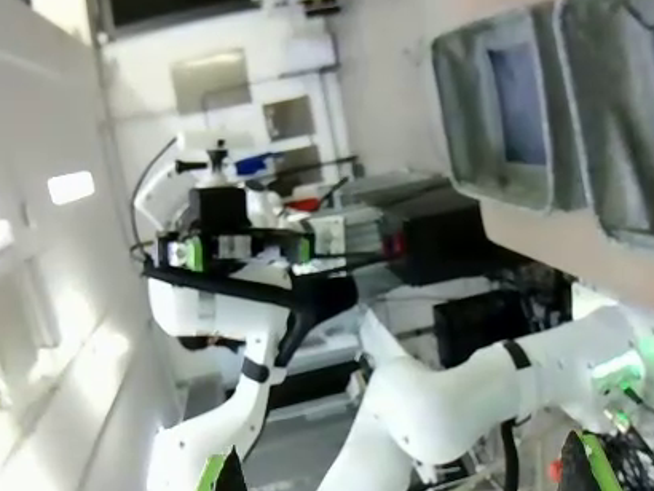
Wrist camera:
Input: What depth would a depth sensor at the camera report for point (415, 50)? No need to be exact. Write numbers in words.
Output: twelve feet
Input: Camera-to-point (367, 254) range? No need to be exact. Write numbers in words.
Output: seven feet
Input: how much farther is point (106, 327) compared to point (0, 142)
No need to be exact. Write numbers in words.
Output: four feet
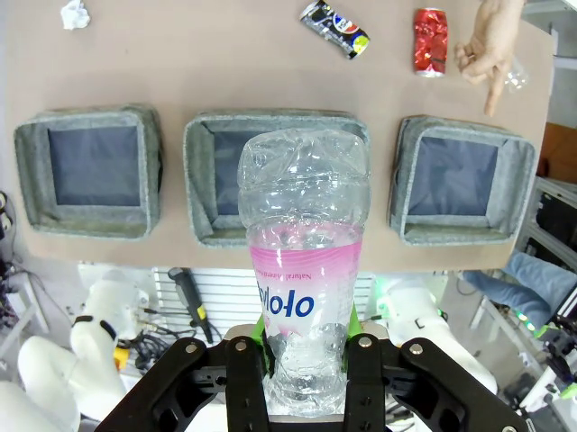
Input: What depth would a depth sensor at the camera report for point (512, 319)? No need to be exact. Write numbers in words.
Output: six feet
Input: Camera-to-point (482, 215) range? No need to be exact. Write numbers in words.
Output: two feet
